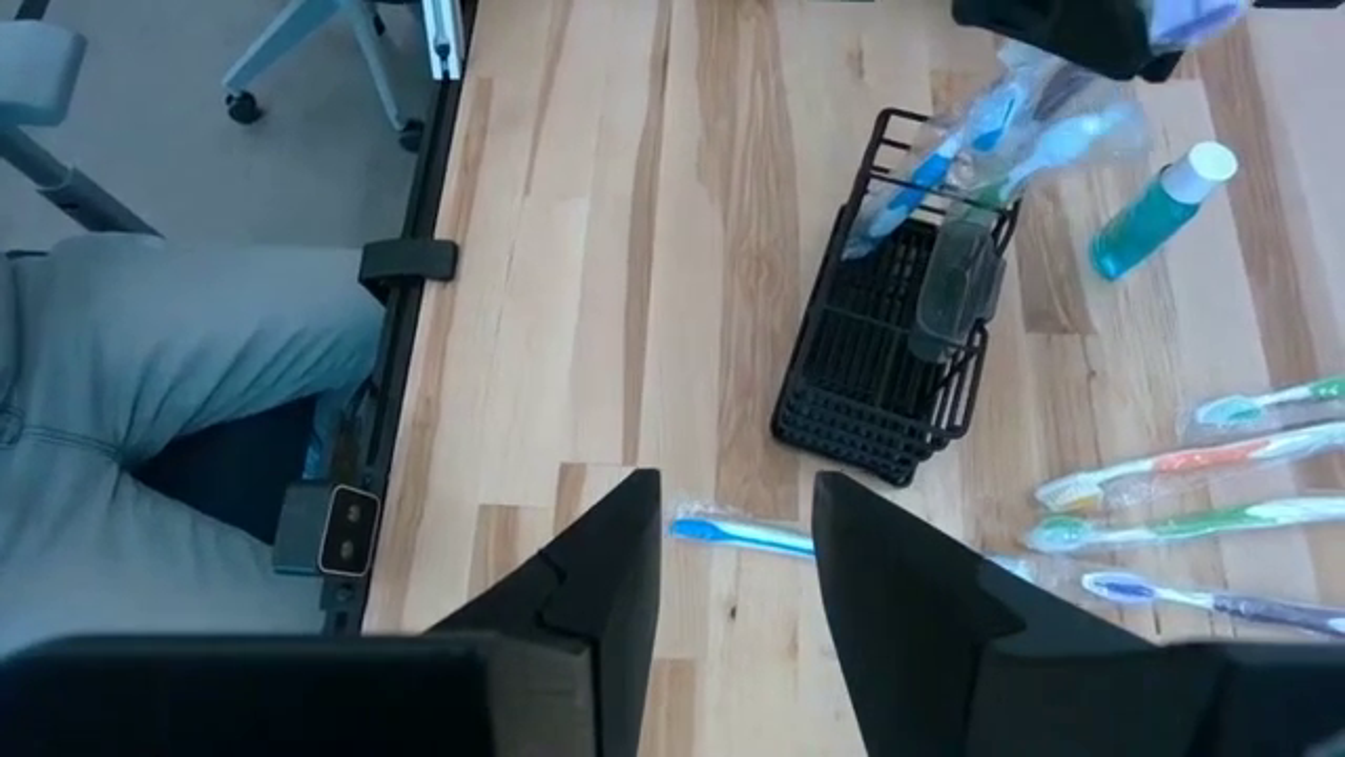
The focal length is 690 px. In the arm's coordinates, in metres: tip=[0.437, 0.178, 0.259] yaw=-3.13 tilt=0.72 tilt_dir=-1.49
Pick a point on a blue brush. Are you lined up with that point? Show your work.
Blue brush: pixel (740, 533)
Where the gripper would land if lowered straight down: (721, 595)
Error right in the image ≈ 0.010 m
Error up in the image ≈ 0.032 m
Image right, in the arm's axes = (cos(yaw), sin(yaw)) = (cos(-3.13), sin(-3.13)) = (-1.000, -0.012)
Image up, in the arm's axes = (-sin(yaw), cos(yaw)) = (0.012, -1.000)
Move = error right × image right + error up × image up = 0.010 × (-1.000, -0.012) + 0.032 × (0.012, -1.000) = (-0.010, -0.032) m
Target = tip + move = (0.437, 0.178) + (-0.010, -0.032) = (0.427, 0.146) m
Distance to move = √((-0.010)² + (-0.032)²) = 0.034 m
Lined up (within 0.02 m)? 0.034 ≥ 0.02, so no
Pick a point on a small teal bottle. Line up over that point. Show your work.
Small teal bottle: pixel (1161, 211)
Where the gripper would land if lowered straight down: (721, 595)
Error right in the image ≈ 0.230 m
Error up in the image ≈ 0.185 m
Image right, in the arm's axes = (cos(yaw), sin(yaw)) = (cos(-3.13), sin(-3.13)) = (-1.000, -0.012)
Image up, in the arm's axes = (-sin(yaw), cos(yaw)) = (0.012, -1.000)
Move = error right × image right + error up × image up = 0.230 × (-1.000, -0.012) + 0.185 × (0.012, -1.000) = (-0.228, -0.188) m
Target = tip + move = (0.437, 0.178) + (-0.228, -0.188) = (0.209, -0.010) m
Distance to move = √((-0.228)² + (-0.188)²) = 0.296 m
Lined up before the move (within 0.02 m)? 0.296 ≥ 0.02, so no
